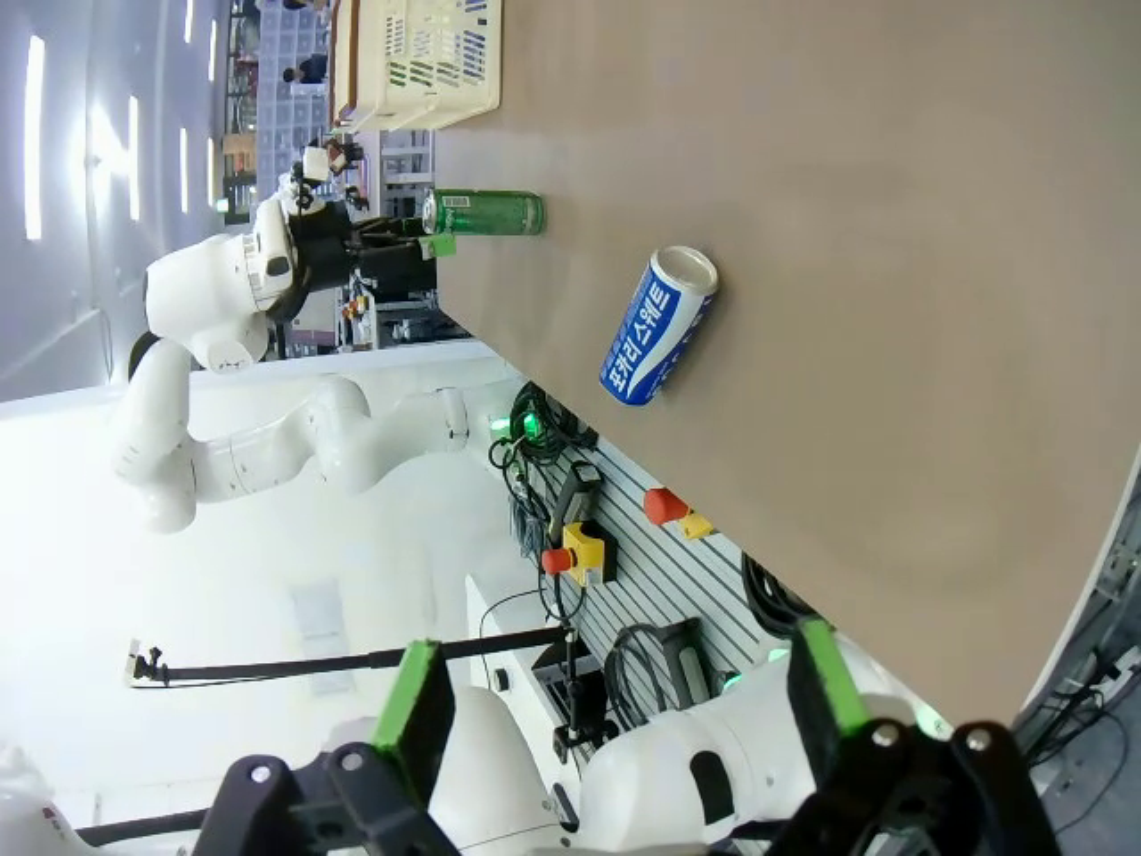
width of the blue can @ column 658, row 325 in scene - 52 mm.
